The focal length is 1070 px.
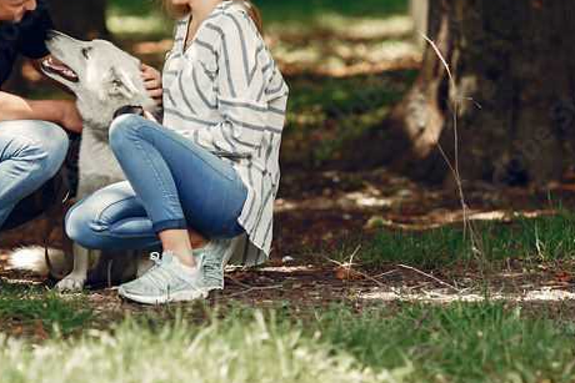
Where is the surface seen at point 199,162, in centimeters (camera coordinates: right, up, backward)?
(-36, 12, -432)

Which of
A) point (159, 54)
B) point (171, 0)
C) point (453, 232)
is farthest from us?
point (159, 54)

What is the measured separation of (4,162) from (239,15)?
1174mm

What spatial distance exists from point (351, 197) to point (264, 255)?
241 cm

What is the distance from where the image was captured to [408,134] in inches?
294

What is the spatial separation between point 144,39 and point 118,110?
34.7ft

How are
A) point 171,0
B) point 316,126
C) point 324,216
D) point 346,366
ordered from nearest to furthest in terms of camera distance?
point 346,366
point 171,0
point 324,216
point 316,126

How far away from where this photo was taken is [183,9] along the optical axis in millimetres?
4564

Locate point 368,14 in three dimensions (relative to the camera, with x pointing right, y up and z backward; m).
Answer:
(1.45, 3.20, -19.22)

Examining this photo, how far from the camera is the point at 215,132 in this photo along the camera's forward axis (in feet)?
14.4

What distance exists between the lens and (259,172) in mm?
4473

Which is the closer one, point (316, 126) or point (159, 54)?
point (316, 126)

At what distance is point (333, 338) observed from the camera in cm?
385

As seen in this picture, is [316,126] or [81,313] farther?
[316,126]

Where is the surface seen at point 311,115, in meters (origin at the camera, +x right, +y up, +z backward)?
(0.21, 0.67, -9.44)

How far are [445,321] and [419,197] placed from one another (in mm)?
2815

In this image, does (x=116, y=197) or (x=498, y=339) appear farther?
(x=116, y=197)

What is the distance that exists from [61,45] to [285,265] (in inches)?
61.8

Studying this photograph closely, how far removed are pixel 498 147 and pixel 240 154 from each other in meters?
2.99

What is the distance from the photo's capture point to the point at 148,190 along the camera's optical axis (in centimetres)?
432

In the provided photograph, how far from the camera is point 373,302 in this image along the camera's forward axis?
4517 millimetres

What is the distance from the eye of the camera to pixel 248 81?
4320 mm

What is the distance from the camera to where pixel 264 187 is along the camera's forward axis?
452 cm
